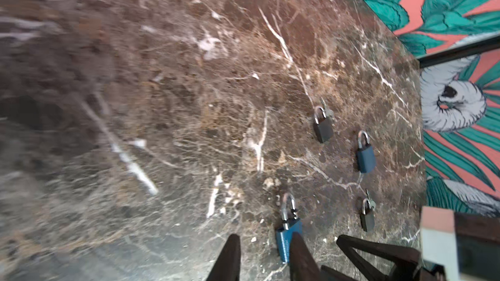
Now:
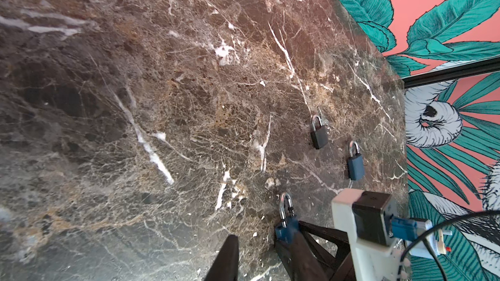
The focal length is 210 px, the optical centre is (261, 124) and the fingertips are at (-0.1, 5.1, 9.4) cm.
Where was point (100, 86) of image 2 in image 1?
[64, 94]
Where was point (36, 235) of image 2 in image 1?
[1, 262]
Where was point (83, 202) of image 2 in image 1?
[53, 222]
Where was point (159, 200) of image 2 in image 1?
[142, 213]
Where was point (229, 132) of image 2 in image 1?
[219, 133]
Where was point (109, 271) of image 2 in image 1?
out of view
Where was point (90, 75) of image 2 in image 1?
[52, 82]
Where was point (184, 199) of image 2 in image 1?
[171, 209]
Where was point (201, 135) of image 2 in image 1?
[187, 138]
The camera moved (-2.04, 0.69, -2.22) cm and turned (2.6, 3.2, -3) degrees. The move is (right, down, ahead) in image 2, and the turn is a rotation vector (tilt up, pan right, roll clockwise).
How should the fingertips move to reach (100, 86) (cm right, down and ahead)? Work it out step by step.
Same point in image 1: (64, 94)
Lens distortion: small
Without the rotation = (64, 94) rotated by (-2.6, -3.2, 3) degrees = (44, 91)
Parallax in x = 44 - 100 = -56 px
Pixels from centre = 44 - 261 = -217 px
Depth = (focal length * move right - pixels from centre * move ahead) / parallax = (210 * (-2.04) - (-217) * (-2.22)) / (-56) = (-428.4 - 481.74) / (-56) = -910.14 / (-56) = 16.3 cm
Right of the camera ≈ -12.6 cm
Down from the camera ≈ -2.7 cm
From the fingertips = (right, down, depth) - fingertips = (-12.6, -2.7, 16.3) - (-0.1, 5.1, 9.4) = (-12.5, -7.8, 6.9) cm
Would closing now pinch that exact spot? no
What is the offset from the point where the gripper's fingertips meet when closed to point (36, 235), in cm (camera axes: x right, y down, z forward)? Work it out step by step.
Same point in image 1: (1, 262)
Lens distortion: small
Without the rotation = (1, 262) rotated by (-2.6, -3.2, 3) degrees = (-48, 272)
Parallax in x = -48 - 36 = -84 px
Pixels from centre = -48 - 261 = -309 px
Depth = (focal length * move right - pixels from centre * move ahead) / parallax = (210 * (-2.04) - (-309) * (-2.22)) / (-84) = (-428.4 - 685.98) / (-84) = -1114.38 / (-84) = 13.3 cm
Right of the camera ≈ -14.3 cm
Down from the camera ≈ 6.7 cm
From the fingertips = (right, down, depth) - fingertips = (-14.3, 6.7, 13.3) - (-0.1, 5.1, 9.4) = (-14.2, 1.6, 3.9) cm
Would closing now pinch that exact spot? no
